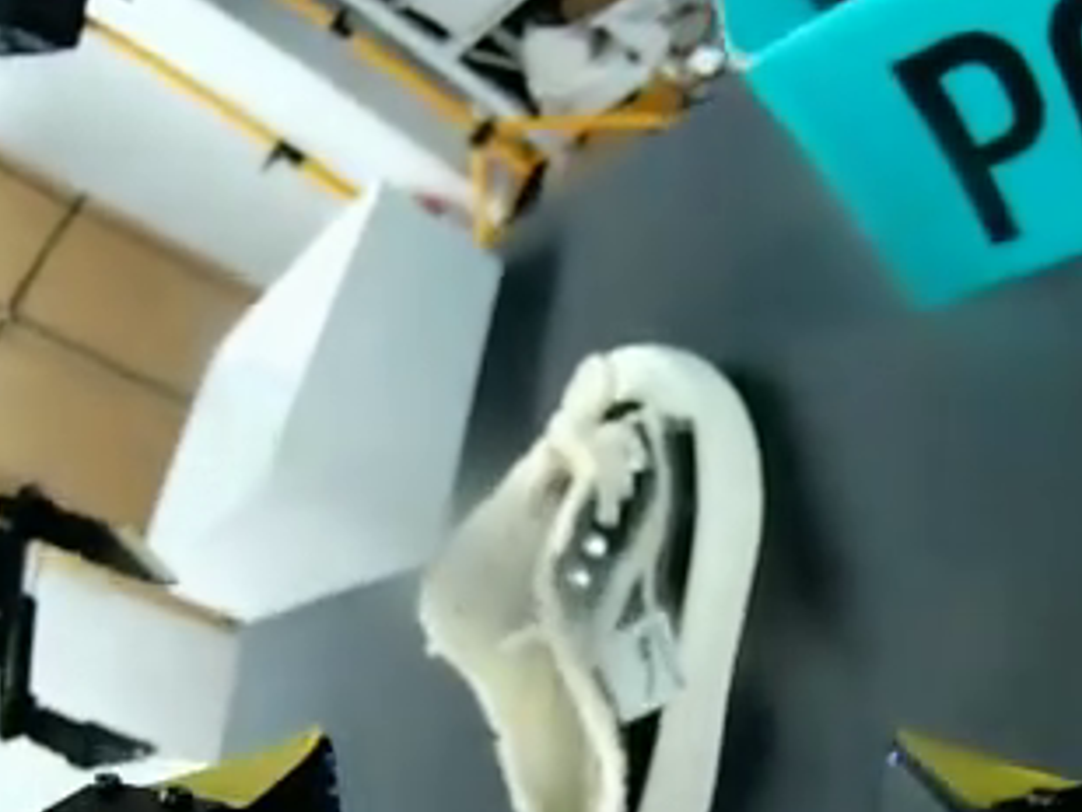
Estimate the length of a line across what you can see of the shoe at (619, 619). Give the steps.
Physical span: about 13.9 cm
Edges: (426, 584), (736, 641)
Span in the image = sqrt((736 - 426)^2 + (641 - 584)^2) = 315 px
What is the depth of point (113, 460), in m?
1.283
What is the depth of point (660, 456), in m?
0.324
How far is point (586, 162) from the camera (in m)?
2.256
